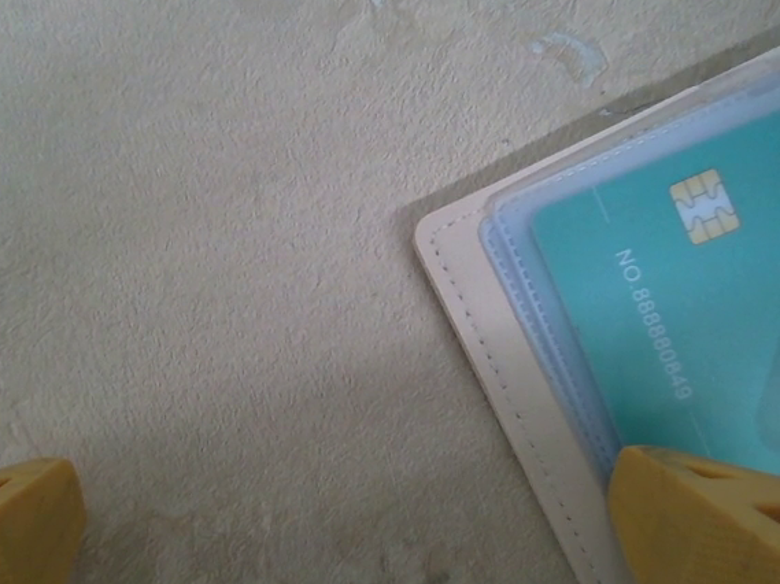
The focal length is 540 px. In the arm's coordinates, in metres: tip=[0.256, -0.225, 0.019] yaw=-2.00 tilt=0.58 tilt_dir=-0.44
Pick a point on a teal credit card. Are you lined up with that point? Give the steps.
Teal credit card: at (662, 255)
Where the gripper would land: (340, 468)
Offset right in the picture ≈ 0.059 m
Offset up in the picture ≈ 0.039 m
Picture right, in the arm's axes = (cos(yaw), sin(yaw)) = (cos(-2.00), sin(-2.00)) = (-0.416, -0.909)
Picture up, in the arm's axes = (-sin(yaw), cos(yaw)) = (0.909, -0.416)
Move = offset right * picture right + offset up * picture up = 0.059 * (-0.416, -0.909) + 0.039 * (0.909, -0.416) = (0.011, -0.070) m
Goal = tip + move = (0.256, -0.225) + (0.011, -0.070) = (0.267, -0.295) m
Distance to move = sqrt(0.011^2 + (-0.070)^2) = 0.071 m
Lined up (within 0.02 m)? 0.071 >= 0.02, so no
